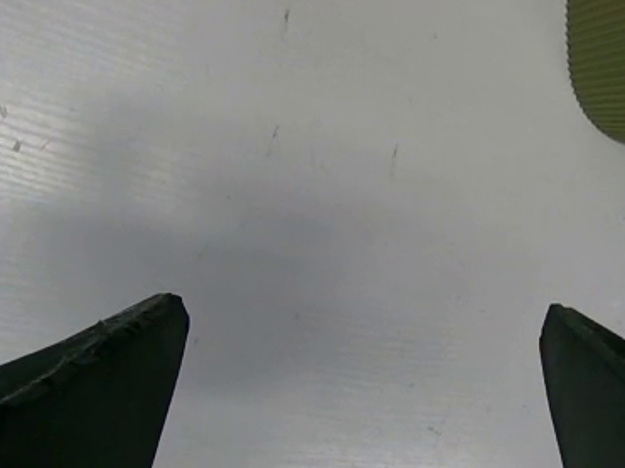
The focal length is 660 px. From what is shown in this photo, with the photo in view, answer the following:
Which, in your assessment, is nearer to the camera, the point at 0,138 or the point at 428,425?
the point at 0,138

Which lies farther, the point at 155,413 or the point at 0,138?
the point at 0,138

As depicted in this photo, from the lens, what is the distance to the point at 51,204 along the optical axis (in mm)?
296

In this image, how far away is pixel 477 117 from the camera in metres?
0.350

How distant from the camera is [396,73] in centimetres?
33.4

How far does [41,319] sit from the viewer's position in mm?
299

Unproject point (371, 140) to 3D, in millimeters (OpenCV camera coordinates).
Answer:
(30, -47, 334)

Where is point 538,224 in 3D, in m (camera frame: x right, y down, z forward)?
(0.129, -0.005, 0.368)

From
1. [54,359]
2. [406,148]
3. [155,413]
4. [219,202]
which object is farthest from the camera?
[406,148]

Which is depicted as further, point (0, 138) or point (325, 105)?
point (325, 105)

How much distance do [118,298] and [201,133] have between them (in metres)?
0.083

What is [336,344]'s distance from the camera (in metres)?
0.339

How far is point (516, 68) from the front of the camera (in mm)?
354

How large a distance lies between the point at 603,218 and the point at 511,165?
0.242 ft

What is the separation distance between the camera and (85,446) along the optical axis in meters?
0.106

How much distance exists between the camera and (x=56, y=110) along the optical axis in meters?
0.293

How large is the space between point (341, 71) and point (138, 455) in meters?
0.236

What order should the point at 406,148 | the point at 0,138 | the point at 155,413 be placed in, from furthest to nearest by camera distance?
the point at 406,148 > the point at 0,138 > the point at 155,413

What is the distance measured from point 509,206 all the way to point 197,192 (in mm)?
169

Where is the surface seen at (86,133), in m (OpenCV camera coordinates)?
(-0.096, -0.043, 0.297)

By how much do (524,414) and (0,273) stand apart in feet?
0.931

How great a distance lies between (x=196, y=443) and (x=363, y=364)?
0.090 m

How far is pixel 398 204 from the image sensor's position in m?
0.342
